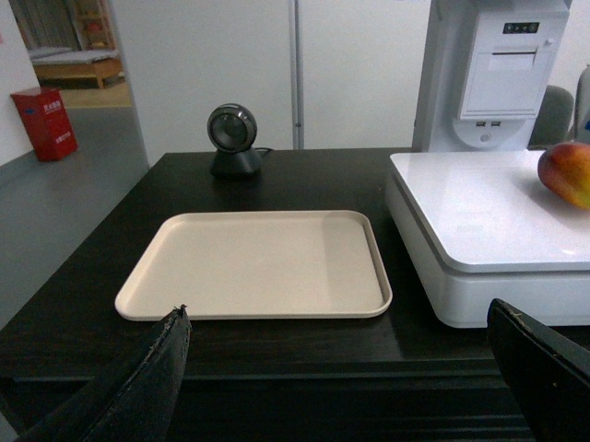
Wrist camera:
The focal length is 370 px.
In camera coordinates, the surface at x=389, y=413 has a depth of 35.8 cm.
The vector from the surface at x=23, y=316 to the surface at x=237, y=429 has a length of 26.8 cm.
In this photo, of the surface at x=512, y=53 and the surface at x=237, y=429, the more distant one is the surface at x=512, y=53.
When the surface at x=441, y=156 and the surface at x=196, y=176 are compared by camera distance, the farther is the surface at x=196, y=176.
The distance from the camera to the surface at x=476, y=293 comes out to 33.6 cm.
Looking through the camera, the surface at x=23, y=316 is about 40.9 cm away.
